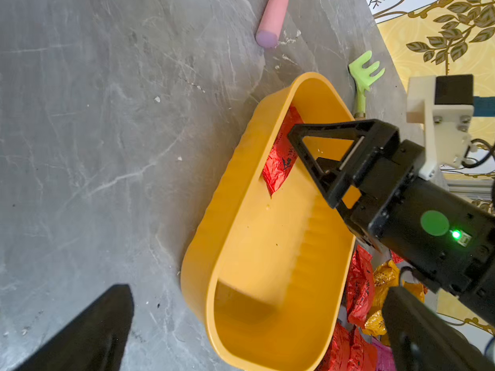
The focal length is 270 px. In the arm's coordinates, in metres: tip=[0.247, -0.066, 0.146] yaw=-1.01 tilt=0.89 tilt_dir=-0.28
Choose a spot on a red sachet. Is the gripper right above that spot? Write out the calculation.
Red sachet: pixel (281, 158)
Where the gripper would land: (125, 234)
Gap right in the picture ~ 0.138 m
Gap up in the picture ~ 0.056 m
Picture right, in the arm's axes = (cos(yaw), sin(yaw)) = (cos(-1.01), sin(-1.01)) = (0.532, -0.847)
Picture up, in the arm's axes = (-sin(yaw), cos(yaw)) = (0.847, 0.532)
Move = gap right * picture right + gap up * picture up = 0.138 * (0.532, -0.847) + 0.056 * (0.847, 0.532) = (0.121, -0.087) m
New position = tip + move = (0.247, -0.066) + (0.121, -0.087) = (0.368, -0.153) m
Length of the move = sqrt(0.121**2 + (-0.087)**2) = 0.149 m
Lined up (within 0.02 m)? 0.149 >= 0.02, so no
